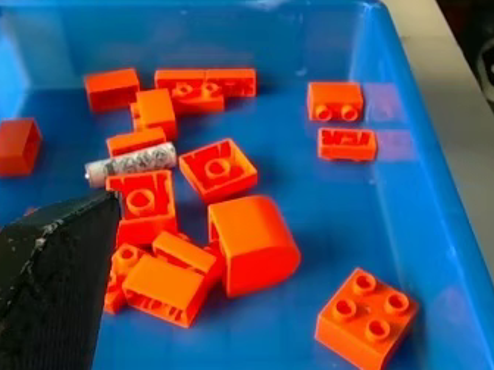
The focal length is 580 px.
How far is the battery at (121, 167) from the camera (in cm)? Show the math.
Real span ≈ 4.5 cm
Opposite edges: (85, 177), (175, 153)
Span in pixels = √((175 - 85)² + (177 - 153)²) = 93 px
Depth = focal length · real span / span in pixels = 580 · 4.5 / 93 = 28.1 cm
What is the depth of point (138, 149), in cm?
29.7
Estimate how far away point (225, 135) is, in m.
0.324
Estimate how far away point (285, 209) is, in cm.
28.5
